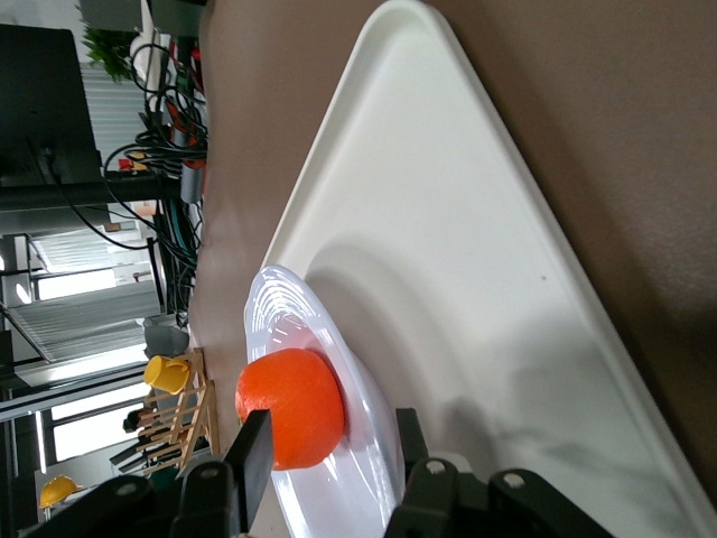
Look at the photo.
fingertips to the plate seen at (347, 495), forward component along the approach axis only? Looks like 8.1 cm.
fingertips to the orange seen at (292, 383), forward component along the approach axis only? Looks like 4.7 cm.
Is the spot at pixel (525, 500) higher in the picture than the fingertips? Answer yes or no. No.
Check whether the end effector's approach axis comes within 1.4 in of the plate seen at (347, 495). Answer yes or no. no
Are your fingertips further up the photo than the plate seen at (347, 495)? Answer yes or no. Yes.
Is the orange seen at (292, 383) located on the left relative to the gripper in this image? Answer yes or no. yes
